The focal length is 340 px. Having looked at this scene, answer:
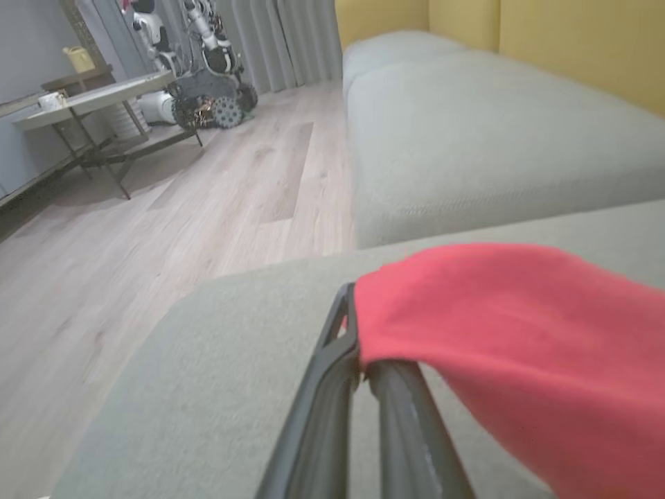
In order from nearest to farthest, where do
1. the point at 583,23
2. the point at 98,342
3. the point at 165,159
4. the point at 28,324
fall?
the point at 583,23 → the point at 98,342 → the point at 28,324 → the point at 165,159

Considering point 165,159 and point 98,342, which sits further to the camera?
point 165,159

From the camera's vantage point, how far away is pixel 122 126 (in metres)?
2.817

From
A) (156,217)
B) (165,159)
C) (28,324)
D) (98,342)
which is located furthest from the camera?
(165,159)

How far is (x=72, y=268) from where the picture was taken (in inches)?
51.21

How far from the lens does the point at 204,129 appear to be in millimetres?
2662

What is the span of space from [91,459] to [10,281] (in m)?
1.530

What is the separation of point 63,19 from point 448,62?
10.006 feet

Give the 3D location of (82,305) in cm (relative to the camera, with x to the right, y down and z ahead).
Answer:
(-77.8, 17.5, 108.9)

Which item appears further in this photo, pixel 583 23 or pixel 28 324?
pixel 28 324

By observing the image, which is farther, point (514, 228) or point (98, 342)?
point (98, 342)

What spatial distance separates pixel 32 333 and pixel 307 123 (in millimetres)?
1750

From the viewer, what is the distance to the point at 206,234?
1281mm

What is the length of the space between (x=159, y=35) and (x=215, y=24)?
0.803 metres

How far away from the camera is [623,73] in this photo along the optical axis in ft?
2.187

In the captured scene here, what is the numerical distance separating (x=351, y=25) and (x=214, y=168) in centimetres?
142.3

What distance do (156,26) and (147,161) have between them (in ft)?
4.506

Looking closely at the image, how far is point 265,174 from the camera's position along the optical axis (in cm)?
163.5

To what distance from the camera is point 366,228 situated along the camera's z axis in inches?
21.90

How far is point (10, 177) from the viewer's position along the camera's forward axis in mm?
1754

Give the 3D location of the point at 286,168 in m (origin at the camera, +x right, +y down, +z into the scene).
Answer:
(-0.216, -0.381, 1.641)

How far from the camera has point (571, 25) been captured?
815 millimetres

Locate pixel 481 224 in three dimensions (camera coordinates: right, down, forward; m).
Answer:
(0.216, -0.036, 0.477)
